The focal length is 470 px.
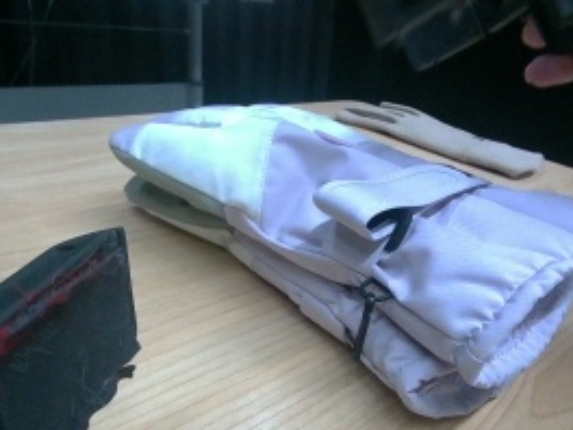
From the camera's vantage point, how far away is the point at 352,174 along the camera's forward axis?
197 mm

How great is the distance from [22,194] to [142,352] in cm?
18.5

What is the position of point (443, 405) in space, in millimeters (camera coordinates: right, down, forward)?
(55, 66, 158)

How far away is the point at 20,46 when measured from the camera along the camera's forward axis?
150.3cm

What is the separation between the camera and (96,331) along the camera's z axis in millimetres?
77

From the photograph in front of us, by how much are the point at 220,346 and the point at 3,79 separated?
1634 millimetres

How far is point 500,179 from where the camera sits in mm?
426

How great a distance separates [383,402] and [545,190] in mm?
322

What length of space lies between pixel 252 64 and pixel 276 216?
1584 millimetres

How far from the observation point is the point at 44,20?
148.4 cm

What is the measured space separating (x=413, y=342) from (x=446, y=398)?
0.026 metres

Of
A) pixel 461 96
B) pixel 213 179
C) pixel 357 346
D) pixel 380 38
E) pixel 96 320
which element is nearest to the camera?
pixel 96 320

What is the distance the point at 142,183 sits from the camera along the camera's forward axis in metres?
0.296

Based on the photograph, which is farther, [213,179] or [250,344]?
[213,179]

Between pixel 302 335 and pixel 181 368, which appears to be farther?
pixel 302 335

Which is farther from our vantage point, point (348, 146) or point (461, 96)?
point (461, 96)

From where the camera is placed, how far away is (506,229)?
0.546ft

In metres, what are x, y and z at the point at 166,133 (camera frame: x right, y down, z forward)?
(-0.062, -0.042, 0.253)

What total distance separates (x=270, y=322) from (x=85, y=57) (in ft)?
5.435

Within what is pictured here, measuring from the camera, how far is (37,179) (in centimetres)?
34.3

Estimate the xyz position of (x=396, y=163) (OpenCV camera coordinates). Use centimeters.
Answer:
(4.7, -2.2, 20.1)

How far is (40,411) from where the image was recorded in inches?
2.54

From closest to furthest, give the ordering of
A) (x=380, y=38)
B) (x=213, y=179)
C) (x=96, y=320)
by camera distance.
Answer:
(x=96, y=320), (x=380, y=38), (x=213, y=179)
